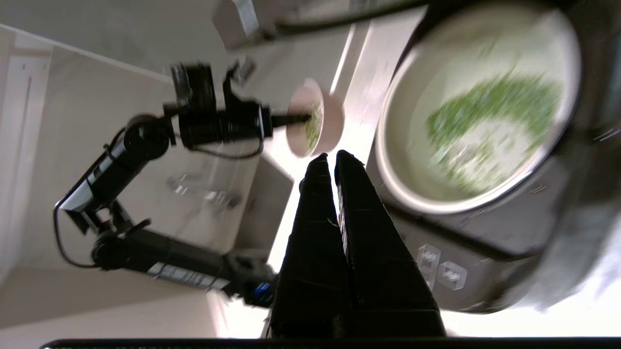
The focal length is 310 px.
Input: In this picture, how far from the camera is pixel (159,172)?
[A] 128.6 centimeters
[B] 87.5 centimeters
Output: A
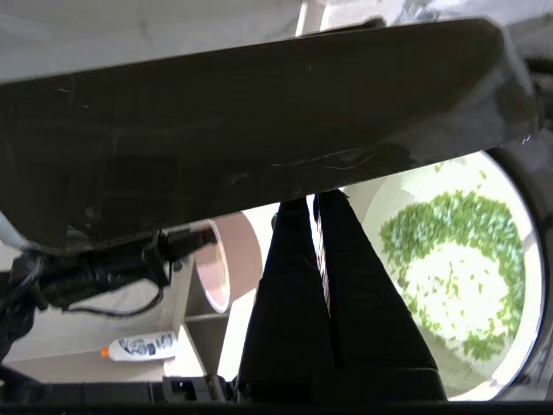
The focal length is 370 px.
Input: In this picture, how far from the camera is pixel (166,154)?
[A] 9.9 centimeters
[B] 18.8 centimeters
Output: A
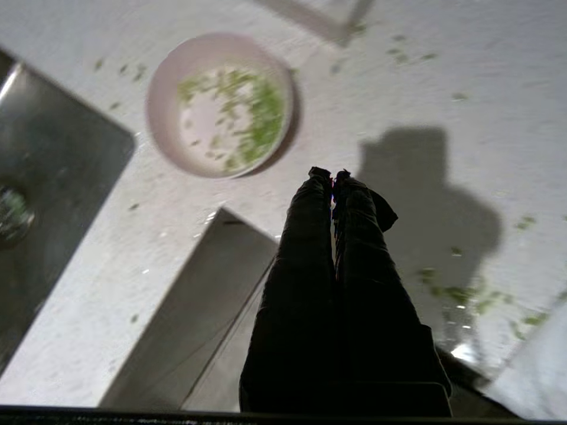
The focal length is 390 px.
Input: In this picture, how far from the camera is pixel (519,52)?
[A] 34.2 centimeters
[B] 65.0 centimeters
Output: A
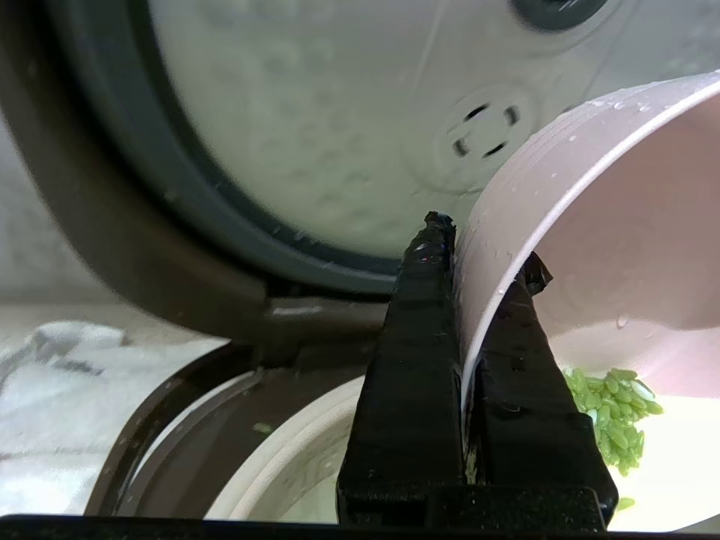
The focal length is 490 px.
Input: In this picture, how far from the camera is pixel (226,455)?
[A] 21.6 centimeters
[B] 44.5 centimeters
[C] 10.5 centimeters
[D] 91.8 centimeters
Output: A
